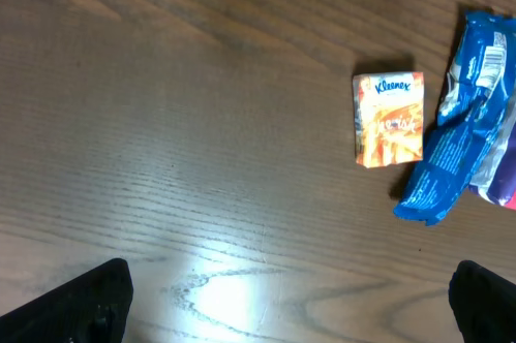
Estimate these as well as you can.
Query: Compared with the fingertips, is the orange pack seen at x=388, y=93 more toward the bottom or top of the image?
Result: top
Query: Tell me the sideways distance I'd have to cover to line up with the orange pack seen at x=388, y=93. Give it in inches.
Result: 3.0 in to the right
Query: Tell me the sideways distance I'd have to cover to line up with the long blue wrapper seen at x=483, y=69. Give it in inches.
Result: 6.2 in to the right
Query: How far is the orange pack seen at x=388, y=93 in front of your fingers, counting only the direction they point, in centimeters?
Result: 18.4 cm
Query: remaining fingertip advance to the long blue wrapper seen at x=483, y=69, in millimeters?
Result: 203 mm
